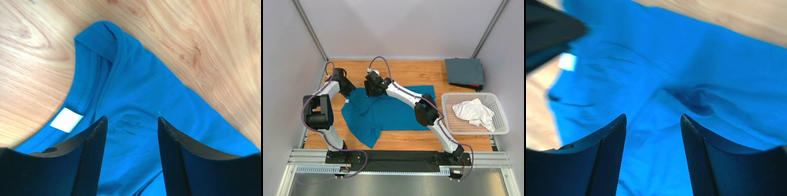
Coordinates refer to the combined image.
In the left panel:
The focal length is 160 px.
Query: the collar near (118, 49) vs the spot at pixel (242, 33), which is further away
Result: spot at pixel (242, 33)
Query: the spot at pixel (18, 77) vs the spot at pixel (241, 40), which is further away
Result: spot at pixel (241, 40)
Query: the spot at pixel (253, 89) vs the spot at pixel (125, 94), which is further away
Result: spot at pixel (253, 89)
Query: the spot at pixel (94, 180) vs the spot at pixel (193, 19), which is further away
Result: spot at pixel (193, 19)
